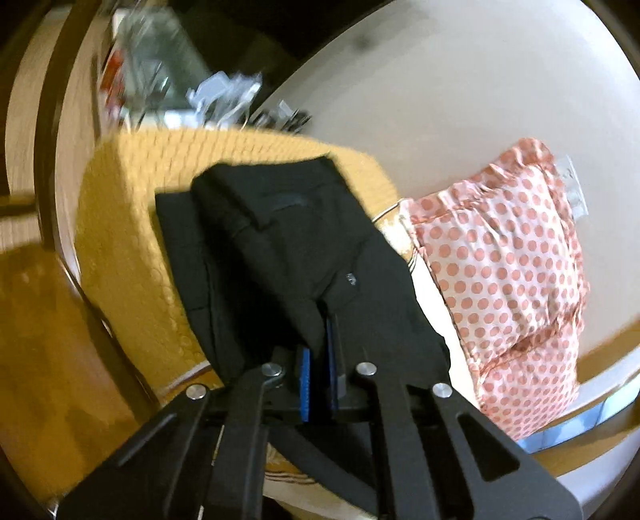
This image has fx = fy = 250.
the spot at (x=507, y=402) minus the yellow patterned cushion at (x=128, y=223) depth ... 34 cm
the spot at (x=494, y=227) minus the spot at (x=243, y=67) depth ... -7 cm
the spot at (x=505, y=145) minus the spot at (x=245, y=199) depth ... 30 cm
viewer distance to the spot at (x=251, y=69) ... 49 cm
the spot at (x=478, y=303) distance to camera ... 46 cm
